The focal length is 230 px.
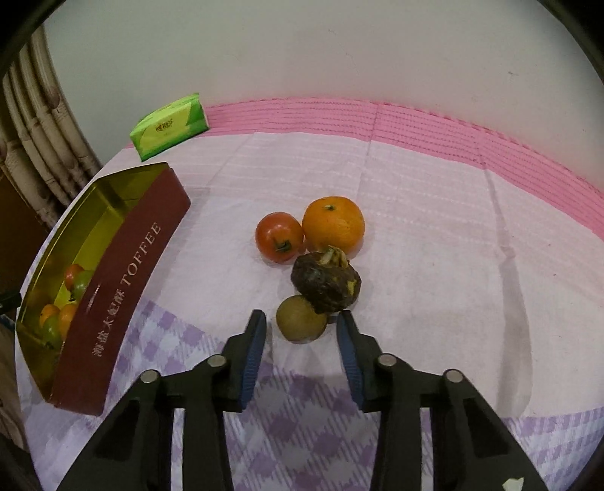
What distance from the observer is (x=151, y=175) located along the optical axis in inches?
7.73

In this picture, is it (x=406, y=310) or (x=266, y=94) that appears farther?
(x=266, y=94)

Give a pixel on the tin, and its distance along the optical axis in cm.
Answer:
[124, 264], 13.9 cm

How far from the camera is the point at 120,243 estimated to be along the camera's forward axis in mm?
134

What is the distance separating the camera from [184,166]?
266mm

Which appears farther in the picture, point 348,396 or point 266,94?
point 266,94

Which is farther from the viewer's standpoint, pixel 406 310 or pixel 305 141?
pixel 305 141

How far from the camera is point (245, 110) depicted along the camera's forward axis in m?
0.349

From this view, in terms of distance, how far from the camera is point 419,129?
0.247 meters

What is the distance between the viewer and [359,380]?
7.4 centimetres

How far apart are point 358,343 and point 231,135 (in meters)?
0.317

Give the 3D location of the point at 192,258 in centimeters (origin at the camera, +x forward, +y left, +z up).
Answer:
(17.1, 8.5, -0.2)

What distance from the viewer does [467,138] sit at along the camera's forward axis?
9.07 inches

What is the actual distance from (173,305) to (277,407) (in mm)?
101

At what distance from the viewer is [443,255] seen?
144 millimetres

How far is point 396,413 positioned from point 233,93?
0.527 metres

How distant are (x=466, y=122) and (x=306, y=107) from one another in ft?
0.878

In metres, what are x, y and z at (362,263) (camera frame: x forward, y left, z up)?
(0.150, -0.041, -0.005)
